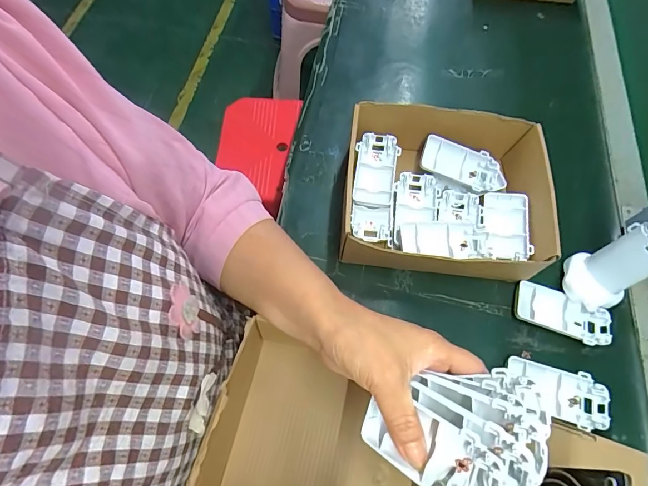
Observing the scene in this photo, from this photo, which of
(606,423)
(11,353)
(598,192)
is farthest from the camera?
(598,192)

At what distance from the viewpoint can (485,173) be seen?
48.0 cm

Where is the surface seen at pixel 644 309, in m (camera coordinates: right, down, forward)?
(0.343, 0.071, 0.423)

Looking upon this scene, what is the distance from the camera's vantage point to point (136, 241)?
0.812 ft

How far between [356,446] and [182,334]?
0.20 meters

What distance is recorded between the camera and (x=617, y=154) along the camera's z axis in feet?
1.64

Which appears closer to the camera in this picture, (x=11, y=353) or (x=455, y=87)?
(x=11, y=353)

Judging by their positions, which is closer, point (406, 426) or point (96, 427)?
point (96, 427)

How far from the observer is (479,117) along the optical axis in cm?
45.8

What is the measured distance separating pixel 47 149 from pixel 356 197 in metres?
0.31

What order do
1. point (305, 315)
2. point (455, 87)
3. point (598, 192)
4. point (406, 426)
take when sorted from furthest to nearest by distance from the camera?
point (455, 87) > point (598, 192) > point (305, 315) > point (406, 426)

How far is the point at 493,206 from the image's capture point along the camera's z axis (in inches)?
17.67

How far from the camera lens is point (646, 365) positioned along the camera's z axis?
0.40 metres

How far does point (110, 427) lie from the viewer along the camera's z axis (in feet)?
0.77

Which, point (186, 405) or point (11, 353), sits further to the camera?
point (186, 405)

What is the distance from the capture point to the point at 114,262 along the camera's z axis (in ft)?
0.76

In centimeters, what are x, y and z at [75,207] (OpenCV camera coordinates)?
(-13.3, -1.9, 21.1)

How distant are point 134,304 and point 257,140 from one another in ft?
2.30

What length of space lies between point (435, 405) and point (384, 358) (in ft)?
0.15

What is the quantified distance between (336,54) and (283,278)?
0.41m

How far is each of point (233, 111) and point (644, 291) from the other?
0.81m

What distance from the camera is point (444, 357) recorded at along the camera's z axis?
28.1cm

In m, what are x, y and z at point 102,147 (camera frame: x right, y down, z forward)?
(-0.131, -0.056, 0.233)
